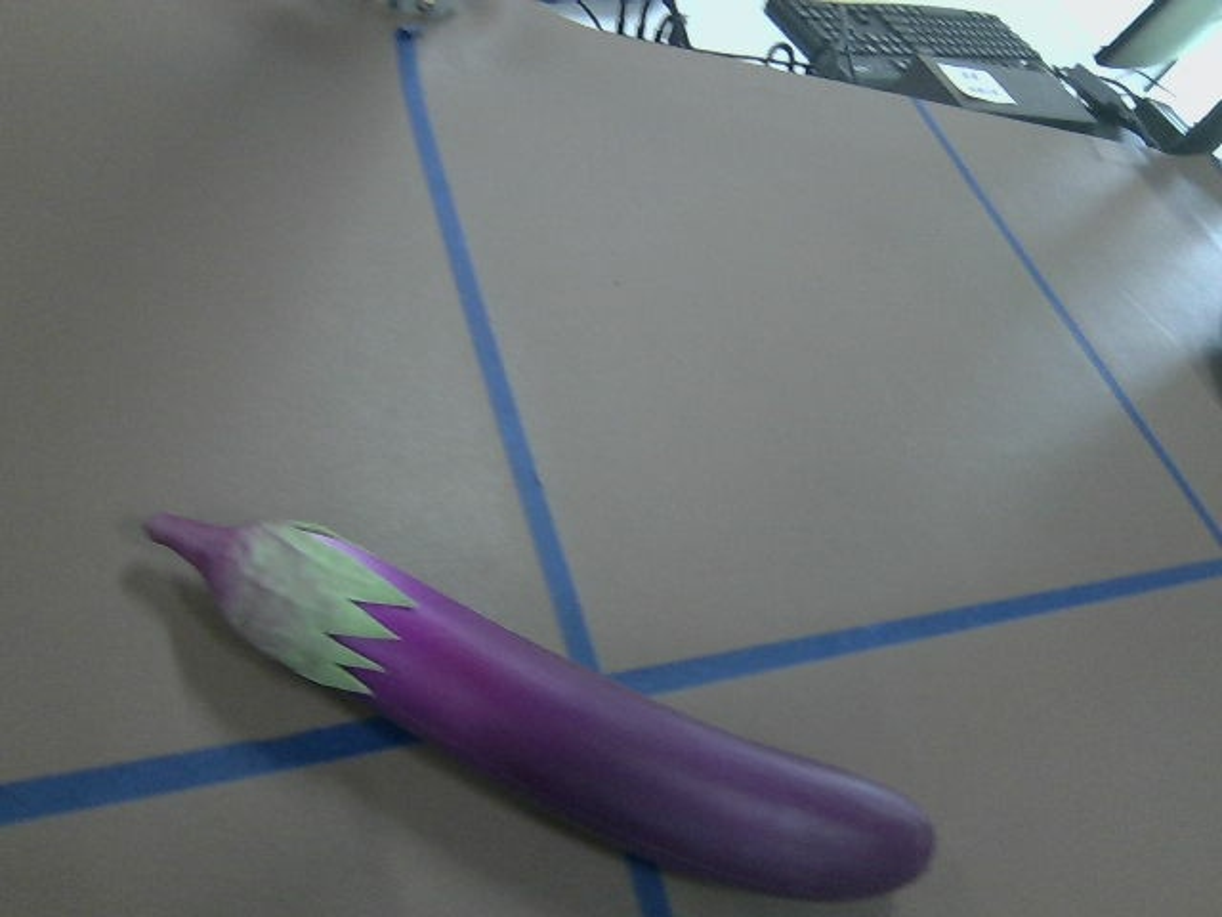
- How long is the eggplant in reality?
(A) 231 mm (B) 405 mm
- (A) 231 mm
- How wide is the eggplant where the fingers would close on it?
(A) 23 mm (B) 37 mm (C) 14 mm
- (B) 37 mm
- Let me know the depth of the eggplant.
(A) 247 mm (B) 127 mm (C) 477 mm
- (A) 247 mm
